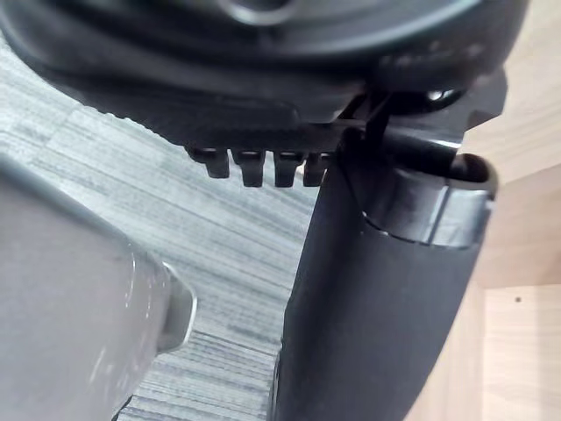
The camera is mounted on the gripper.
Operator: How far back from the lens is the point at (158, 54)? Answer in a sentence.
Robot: Measured from the camera, the point at (158, 54) is 3.5 centimeters away.
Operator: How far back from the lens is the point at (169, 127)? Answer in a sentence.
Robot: Measured from the camera, the point at (169, 127) is 6.0 centimeters away.
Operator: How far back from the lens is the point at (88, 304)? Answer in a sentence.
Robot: Measured from the camera, the point at (88, 304) is 11.9 centimeters away.
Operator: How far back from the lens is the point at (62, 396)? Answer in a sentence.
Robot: Measured from the camera, the point at (62, 396) is 10.2 centimeters away.
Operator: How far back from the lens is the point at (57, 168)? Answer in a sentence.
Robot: Measured from the camera, the point at (57, 168) is 41.5 centimeters away.
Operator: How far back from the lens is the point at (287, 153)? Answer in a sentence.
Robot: Measured from the camera, the point at (287, 153) is 10.7 centimeters away.
